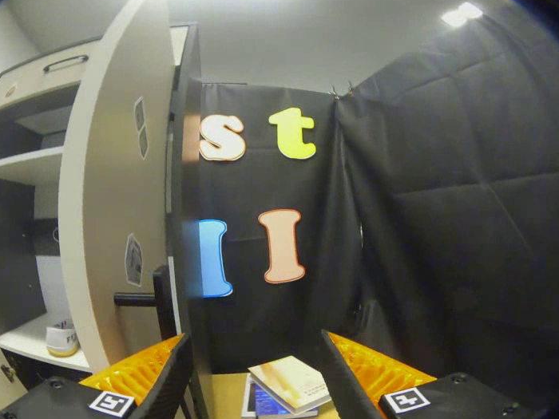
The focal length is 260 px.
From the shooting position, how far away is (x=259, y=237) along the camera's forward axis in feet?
3.030

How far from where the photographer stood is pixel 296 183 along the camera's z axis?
3.355ft

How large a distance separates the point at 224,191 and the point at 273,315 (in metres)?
0.562

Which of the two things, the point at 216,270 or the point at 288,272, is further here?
the point at 288,272

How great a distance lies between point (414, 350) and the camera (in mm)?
647

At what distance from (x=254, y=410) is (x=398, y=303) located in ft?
2.004

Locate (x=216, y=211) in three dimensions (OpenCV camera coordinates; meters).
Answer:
(-0.219, 0.005, 0.875)

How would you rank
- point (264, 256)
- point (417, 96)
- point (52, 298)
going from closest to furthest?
1. point (52, 298)
2. point (417, 96)
3. point (264, 256)

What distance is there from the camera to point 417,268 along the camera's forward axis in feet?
2.303

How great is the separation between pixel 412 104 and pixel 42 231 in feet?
4.000

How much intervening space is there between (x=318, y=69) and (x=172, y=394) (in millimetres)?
1509

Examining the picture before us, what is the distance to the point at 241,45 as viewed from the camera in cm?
112.2

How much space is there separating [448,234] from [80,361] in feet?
3.022

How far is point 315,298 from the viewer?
977mm

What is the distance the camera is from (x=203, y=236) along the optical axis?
0.791 m

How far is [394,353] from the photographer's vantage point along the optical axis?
0.738 meters

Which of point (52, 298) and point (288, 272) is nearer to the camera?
point (52, 298)

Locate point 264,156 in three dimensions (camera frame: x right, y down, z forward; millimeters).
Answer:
(-56, -243, 1001)

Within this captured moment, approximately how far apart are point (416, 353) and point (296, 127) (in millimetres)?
1118

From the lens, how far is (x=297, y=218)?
0.997m

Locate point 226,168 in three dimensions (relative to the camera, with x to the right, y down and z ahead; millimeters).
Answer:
(-194, -174, 925)

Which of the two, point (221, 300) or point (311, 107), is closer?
point (221, 300)

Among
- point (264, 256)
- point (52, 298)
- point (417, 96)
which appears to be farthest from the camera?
point (264, 256)
